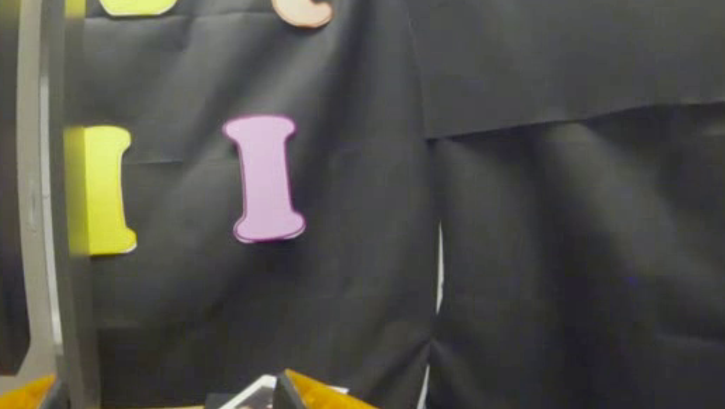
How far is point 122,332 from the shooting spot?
92.1 cm

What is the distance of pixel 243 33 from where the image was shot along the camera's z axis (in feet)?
3.38

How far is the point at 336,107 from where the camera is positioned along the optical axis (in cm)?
111.6

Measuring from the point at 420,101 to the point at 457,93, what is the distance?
0.412ft

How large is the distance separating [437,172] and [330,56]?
421mm

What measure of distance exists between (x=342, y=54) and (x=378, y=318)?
75.5cm

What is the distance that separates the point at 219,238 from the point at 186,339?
29.7cm

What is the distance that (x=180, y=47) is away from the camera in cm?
97.7

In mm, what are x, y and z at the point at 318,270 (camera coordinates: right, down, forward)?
(-106, 185, 1116)

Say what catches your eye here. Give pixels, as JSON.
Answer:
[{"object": "door", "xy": [68, 156]}]

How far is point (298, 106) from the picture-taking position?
107.7 centimetres

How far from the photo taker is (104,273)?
0.90 metres

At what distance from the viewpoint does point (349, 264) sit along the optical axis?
44.57 inches

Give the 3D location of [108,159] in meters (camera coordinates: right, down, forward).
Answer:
(-0.568, -0.122, 0.898)

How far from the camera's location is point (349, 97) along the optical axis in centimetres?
112.8
